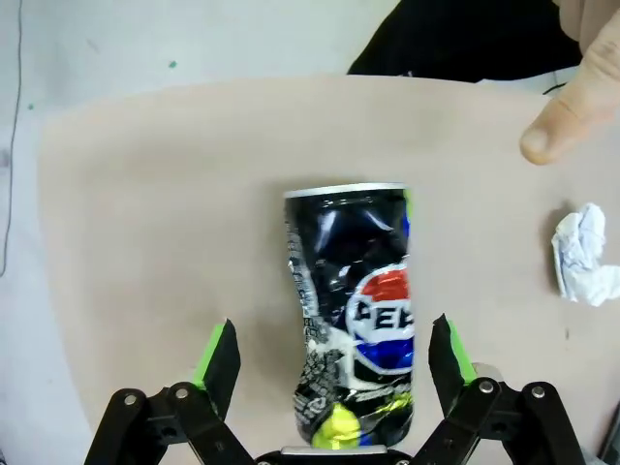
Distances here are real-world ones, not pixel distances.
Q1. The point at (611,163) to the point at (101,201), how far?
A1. about 349 mm

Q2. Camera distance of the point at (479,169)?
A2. about 179 mm

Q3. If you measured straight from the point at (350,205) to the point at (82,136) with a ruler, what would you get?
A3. about 132 mm

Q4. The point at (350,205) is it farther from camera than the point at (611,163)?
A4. no

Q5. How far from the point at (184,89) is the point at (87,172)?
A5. about 62 mm

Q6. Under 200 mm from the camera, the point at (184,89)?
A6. yes

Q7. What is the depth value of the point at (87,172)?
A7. about 143 mm

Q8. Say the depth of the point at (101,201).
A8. about 146 mm

